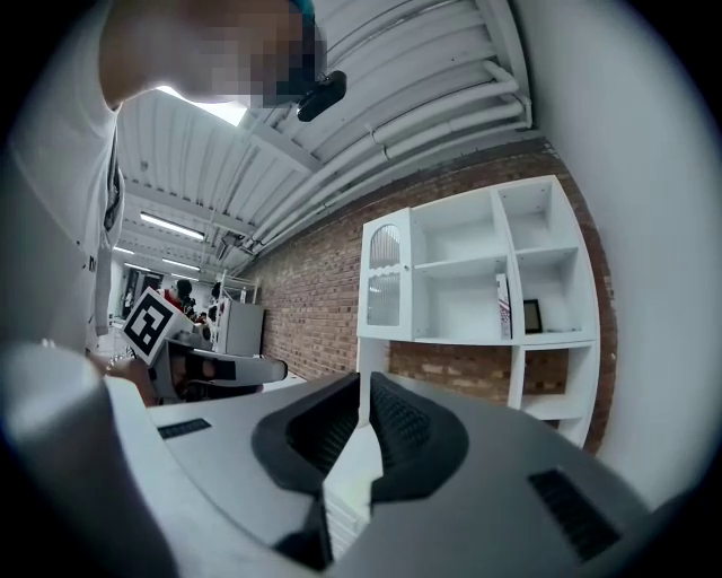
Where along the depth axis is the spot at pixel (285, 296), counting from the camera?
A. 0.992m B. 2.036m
B
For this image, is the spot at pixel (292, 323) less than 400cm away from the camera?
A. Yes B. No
A
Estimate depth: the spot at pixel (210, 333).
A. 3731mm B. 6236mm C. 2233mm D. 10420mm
C
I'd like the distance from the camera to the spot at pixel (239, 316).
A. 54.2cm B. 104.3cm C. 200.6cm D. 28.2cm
C
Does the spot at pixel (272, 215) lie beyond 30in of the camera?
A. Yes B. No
A
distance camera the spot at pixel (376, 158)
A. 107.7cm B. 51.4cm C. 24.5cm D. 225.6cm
A
